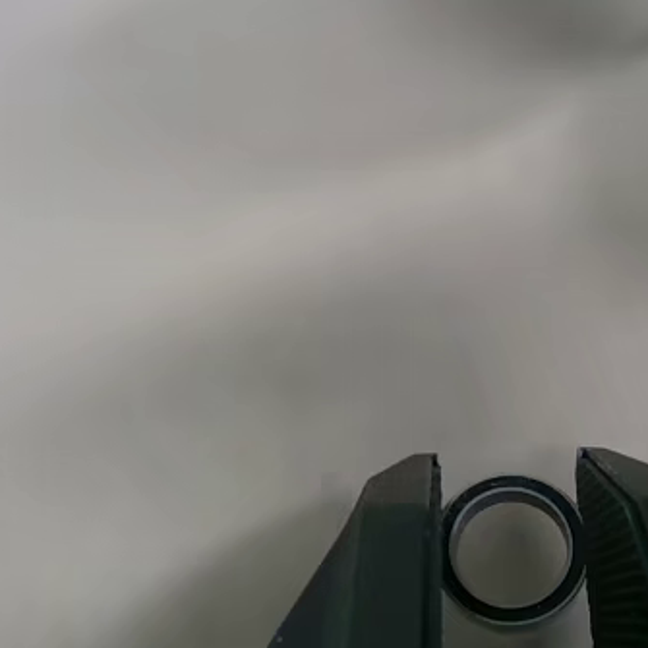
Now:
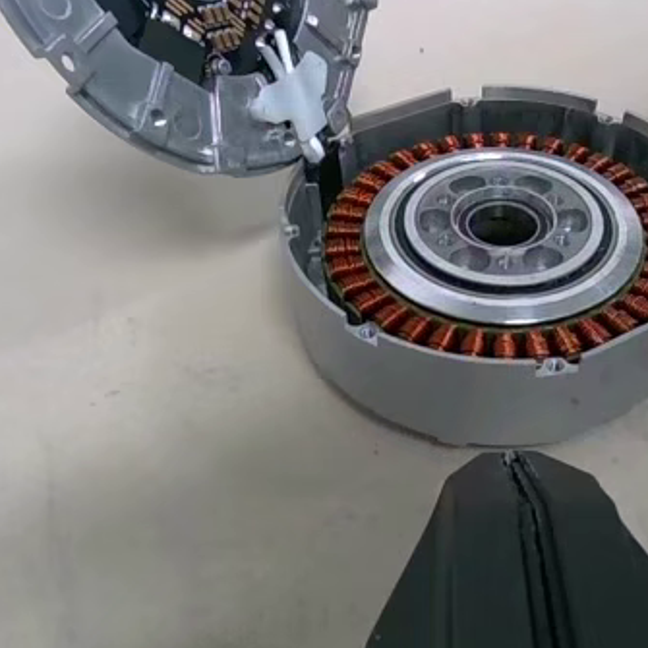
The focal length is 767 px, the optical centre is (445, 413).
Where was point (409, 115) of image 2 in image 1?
out of view
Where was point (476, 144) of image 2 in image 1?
out of view
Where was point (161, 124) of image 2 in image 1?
out of view
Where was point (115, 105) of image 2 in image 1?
out of view
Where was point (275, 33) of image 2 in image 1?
out of view
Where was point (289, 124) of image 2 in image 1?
out of view
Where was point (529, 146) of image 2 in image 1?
out of view
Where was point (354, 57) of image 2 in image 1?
out of view
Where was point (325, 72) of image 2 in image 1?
out of view
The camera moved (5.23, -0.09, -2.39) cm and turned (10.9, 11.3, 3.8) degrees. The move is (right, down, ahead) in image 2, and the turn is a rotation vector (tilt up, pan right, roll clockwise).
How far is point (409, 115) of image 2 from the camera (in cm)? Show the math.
Same point in image 1: out of view, so can't triangulate
Depth ~ 17.3 cm
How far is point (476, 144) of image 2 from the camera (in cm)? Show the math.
Same point in image 1: out of view, so can't triangulate
Depth ~ 17.4 cm
